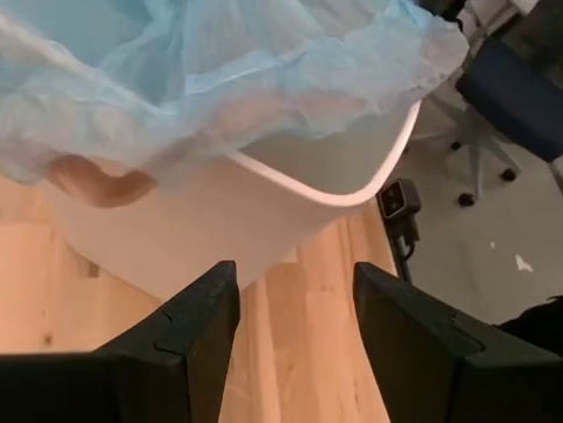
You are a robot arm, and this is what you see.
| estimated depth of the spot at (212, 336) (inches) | 3.0 |
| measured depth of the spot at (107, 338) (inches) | 13.9 |
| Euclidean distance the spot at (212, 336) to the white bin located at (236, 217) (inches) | 4.3 |
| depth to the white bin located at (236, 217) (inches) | 7.2 |
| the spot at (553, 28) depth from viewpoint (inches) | 64.4 |
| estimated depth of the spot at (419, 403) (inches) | 2.8 |
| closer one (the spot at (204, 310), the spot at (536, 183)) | spot at (204, 310) |
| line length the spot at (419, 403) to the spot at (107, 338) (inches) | 13.8 |
